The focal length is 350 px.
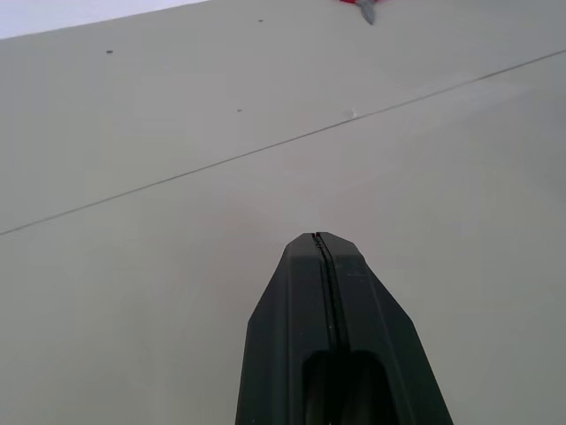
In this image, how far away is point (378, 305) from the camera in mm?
66

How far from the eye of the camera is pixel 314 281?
68 millimetres

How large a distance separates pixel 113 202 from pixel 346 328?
0.679 feet

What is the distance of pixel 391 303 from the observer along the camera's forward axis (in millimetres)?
67

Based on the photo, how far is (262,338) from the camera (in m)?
0.061

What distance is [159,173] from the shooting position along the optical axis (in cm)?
24.5

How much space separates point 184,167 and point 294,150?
80mm

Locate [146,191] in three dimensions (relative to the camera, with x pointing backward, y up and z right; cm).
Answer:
(-23.1, 1.5, -9.1)

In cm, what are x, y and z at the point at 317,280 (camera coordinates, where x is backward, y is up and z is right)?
(-6.9, -1.3, 0.7)

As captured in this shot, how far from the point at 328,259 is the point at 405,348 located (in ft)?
0.074

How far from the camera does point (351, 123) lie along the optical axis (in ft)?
0.908

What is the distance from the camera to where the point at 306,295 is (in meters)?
0.065

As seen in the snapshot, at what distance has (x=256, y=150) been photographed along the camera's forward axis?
0.259m

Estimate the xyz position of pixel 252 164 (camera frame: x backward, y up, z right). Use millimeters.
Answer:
(-247, 35, -22)

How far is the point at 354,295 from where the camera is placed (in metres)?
0.066

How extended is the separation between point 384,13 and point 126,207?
41.1 centimetres

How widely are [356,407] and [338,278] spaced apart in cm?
2.3
